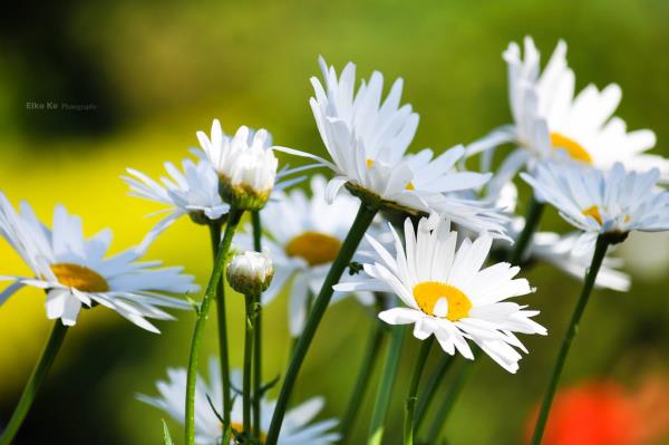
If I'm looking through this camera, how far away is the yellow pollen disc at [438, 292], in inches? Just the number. 18.5
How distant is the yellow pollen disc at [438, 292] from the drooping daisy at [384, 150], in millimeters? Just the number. 50
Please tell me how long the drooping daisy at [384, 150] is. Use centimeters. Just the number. 7.8
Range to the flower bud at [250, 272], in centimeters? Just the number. 45.7
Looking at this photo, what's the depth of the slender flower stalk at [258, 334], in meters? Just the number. 0.506
